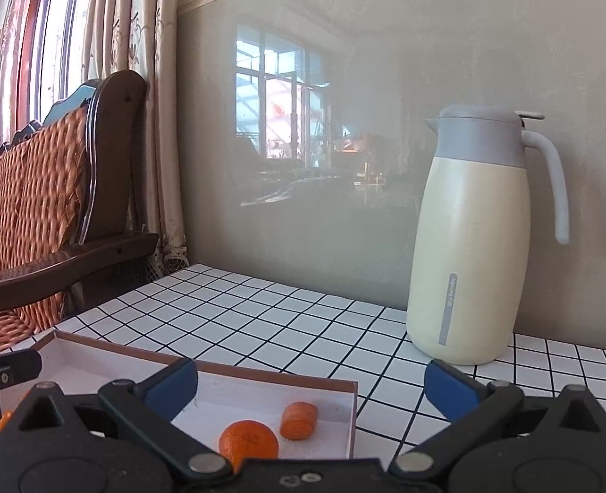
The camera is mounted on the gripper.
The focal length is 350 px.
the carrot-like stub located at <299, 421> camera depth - 24.3 centimeters
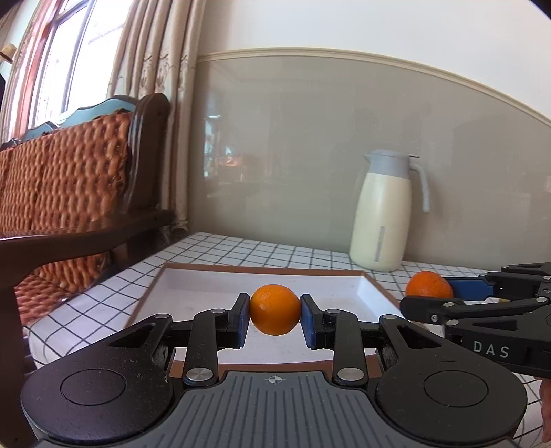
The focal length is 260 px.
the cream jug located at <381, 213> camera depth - 52.0 centimeters
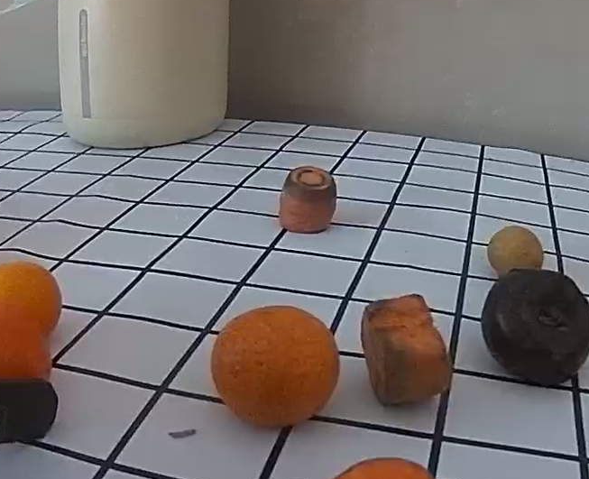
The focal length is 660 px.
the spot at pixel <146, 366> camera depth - 23.6 centimeters
